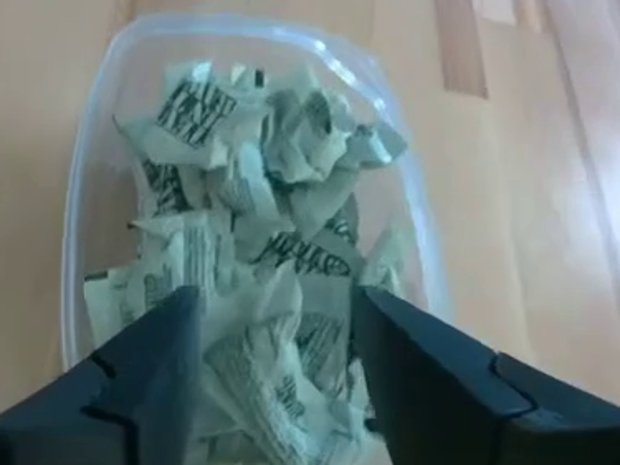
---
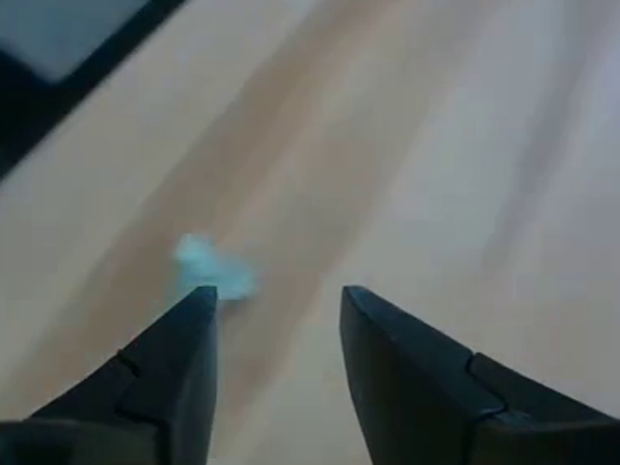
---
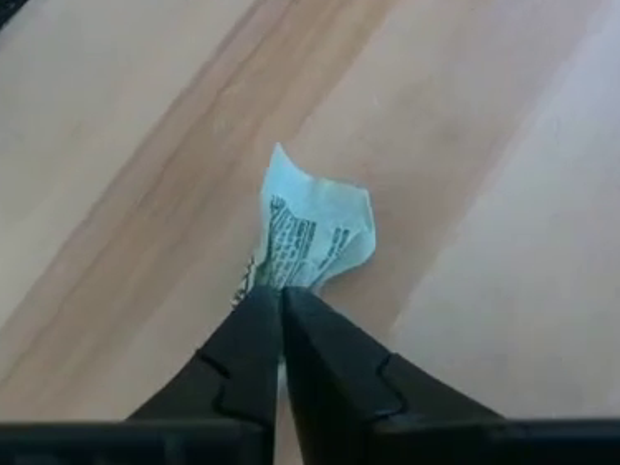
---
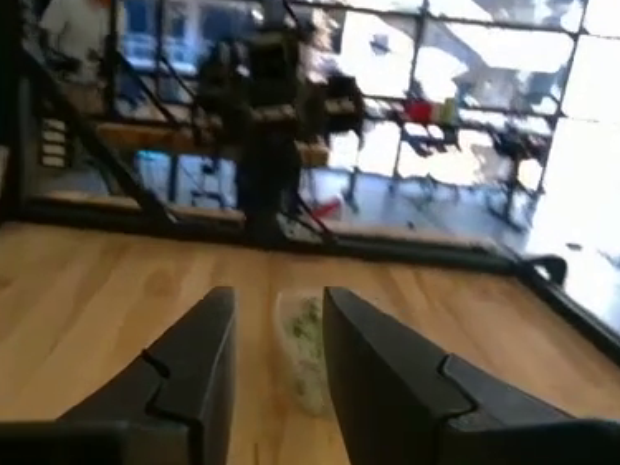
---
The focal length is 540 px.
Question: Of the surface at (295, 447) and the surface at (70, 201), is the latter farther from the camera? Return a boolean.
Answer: true

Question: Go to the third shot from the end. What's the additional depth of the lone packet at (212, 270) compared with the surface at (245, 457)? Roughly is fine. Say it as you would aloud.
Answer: twenty-five millimetres

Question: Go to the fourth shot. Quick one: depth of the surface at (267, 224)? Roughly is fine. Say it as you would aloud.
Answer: seven hundred fifty-eight millimetres

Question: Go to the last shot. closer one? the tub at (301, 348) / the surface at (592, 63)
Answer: the tub at (301, 348)

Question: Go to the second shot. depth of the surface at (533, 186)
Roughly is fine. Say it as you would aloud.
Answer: two hundred three millimetres

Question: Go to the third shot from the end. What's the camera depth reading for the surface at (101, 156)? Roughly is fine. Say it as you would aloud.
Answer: two hundred seventeen millimetres

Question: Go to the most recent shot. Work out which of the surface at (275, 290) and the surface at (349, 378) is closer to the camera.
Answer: the surface at (349, 378)

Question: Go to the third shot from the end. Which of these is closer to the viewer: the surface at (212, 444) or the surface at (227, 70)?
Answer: the surface at (212, 444)

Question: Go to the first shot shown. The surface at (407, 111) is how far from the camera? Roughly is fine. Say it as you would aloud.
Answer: two hundred thirty-eight millimetres

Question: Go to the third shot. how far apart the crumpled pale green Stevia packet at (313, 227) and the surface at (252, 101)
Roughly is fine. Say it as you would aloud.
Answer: thirty-nine millimetres

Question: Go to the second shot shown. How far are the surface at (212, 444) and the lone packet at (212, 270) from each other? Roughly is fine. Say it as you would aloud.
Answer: fifty-five millimetres

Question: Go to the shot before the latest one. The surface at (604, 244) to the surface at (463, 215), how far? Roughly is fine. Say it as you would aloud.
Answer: twenty-eight millimetres

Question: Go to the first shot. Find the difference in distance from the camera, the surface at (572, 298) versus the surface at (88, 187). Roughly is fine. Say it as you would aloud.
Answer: forty-nine millimetres

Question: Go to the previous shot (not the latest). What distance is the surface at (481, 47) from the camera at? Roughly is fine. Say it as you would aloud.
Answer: one hundred thirty-six millimetres

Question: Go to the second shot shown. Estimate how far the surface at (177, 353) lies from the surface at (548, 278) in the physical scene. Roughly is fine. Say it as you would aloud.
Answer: one hundred forty-three millimetres

